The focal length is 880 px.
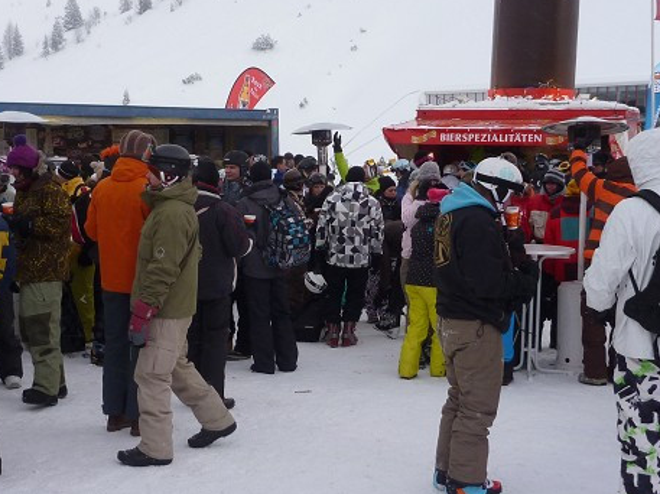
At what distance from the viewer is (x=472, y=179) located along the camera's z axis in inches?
189

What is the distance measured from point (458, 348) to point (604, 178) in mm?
2910

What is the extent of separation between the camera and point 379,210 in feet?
27.5

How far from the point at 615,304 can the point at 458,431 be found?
1030mm

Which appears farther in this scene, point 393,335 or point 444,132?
point 444,132

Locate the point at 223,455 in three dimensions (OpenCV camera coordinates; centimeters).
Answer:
(-64, 125, 526)

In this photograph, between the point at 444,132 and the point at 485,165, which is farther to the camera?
the point at 444,132

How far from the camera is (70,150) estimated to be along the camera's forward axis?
14.3 meters

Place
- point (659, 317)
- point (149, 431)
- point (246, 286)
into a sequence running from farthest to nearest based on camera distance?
point (246, 286)
point (149, 431)
point (659, 317)

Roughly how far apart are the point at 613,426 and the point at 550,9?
407 inches

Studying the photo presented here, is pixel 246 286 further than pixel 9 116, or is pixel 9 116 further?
pixel 9 116

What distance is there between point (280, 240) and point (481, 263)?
121 inches

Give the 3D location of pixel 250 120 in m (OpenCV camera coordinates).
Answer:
(-1.60, -2.53, 17.52)

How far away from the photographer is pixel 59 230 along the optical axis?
638 centimetres

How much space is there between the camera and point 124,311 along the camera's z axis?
18.4 ft

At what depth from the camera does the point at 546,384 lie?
720 cm

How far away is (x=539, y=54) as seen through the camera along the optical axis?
15.0 metres

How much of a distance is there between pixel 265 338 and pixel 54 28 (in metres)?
67.9

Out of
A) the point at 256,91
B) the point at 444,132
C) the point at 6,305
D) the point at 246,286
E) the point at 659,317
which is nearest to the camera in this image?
the point at 659,317

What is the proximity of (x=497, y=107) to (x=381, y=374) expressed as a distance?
6.97 m

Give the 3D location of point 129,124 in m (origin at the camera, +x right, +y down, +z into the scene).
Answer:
(-3.67, -2.23, 15.81)

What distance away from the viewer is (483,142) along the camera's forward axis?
13.0 metres

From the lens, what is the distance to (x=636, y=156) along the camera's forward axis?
434 cm
